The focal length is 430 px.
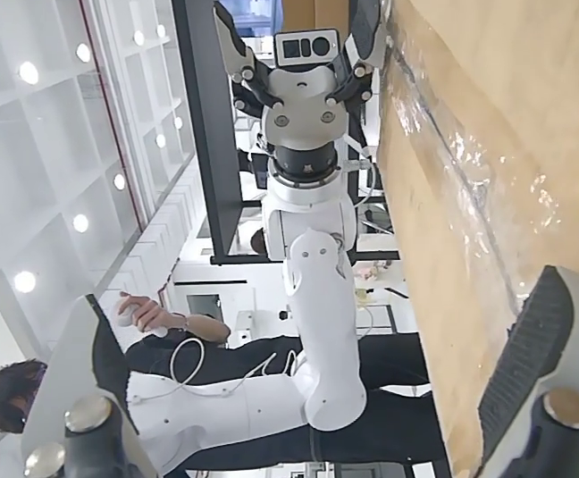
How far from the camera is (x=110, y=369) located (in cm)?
9.9

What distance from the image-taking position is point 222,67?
1.026 metres

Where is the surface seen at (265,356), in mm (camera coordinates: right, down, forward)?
(-54, 289, 1032)

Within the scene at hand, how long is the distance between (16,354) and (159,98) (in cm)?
388.1

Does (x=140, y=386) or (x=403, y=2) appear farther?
(x=140, y=386)

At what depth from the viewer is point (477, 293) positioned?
166 mm

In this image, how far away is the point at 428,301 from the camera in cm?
24.0

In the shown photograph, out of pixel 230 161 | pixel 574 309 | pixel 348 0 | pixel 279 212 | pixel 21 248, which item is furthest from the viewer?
pixel 21 248

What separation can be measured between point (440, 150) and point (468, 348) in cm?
10.0

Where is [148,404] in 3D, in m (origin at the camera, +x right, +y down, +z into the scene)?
(-0.179, 0.217, 0.572)

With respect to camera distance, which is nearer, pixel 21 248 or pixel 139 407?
pixel 139 407

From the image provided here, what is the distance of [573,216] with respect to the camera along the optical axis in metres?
0.101

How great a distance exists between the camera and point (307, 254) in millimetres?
482

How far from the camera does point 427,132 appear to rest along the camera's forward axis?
23.6 cm

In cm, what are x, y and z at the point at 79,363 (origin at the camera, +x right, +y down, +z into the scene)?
(-4.4, 2.7, 9.6)

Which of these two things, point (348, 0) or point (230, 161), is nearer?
point (348, 0)

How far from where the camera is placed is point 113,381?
9.7cm

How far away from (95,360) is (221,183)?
36.35 inches

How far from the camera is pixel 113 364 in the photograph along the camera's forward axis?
0.332ft

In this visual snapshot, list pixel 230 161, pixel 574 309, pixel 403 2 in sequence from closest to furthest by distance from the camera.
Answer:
pixel 574 309 < pixel 403 2 < pixel 230 161

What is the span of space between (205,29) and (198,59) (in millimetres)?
92

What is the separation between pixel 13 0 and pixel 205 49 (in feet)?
16.953

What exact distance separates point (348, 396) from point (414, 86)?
45.3 cm
